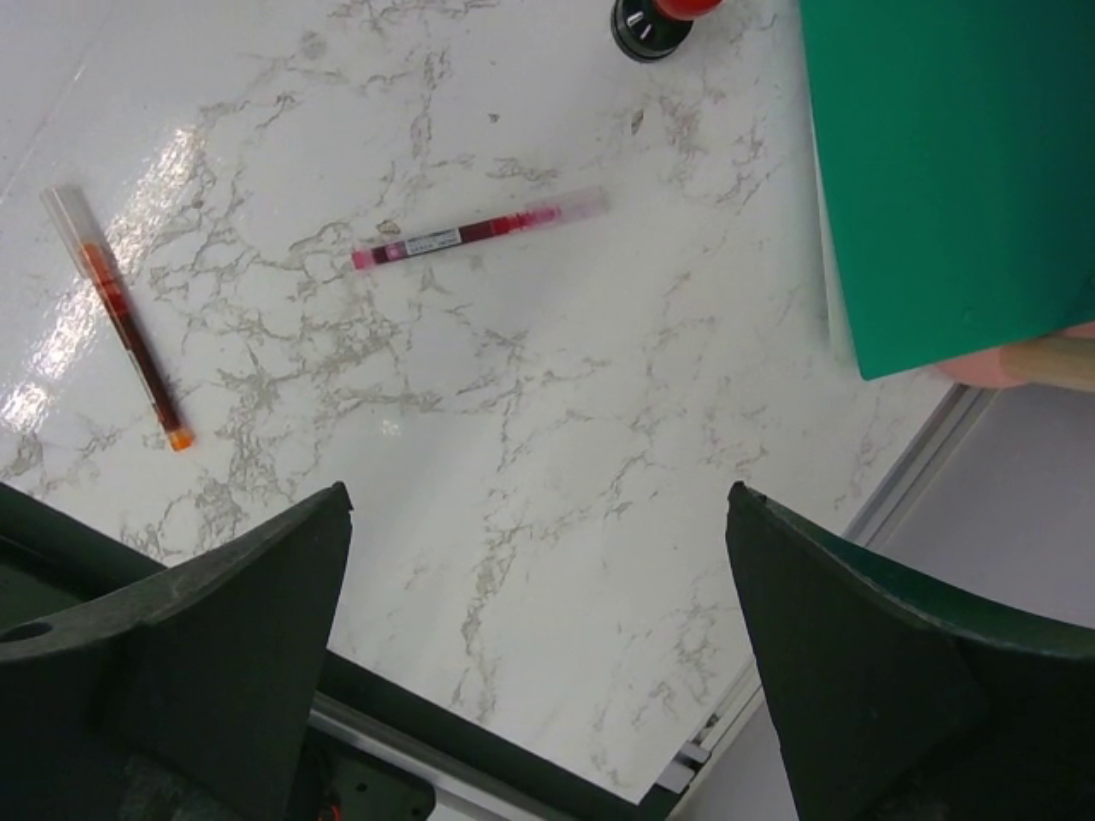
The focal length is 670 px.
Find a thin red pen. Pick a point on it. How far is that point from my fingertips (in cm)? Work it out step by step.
Where the fingertips would meet: at (535, 505), depth ≈ 14.9 cm
Thin red pen: at (71, 212), depth ≈ 33.2 cm
Ahead = object depth − fingertip depth = 33.2 − 14.9 = 18.3 cm
Right of the fingertips ≈ -23.5 cm
Down from the fingertips ≈ -12.1 cm
Straight-line distance = √(ahead² + right² + down²) = √(18.3² + (-23.5)² + (-12.1)²) = 32.1 cm
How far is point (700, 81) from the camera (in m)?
0.377
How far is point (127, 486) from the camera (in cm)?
36.3
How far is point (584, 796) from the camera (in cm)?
46.9
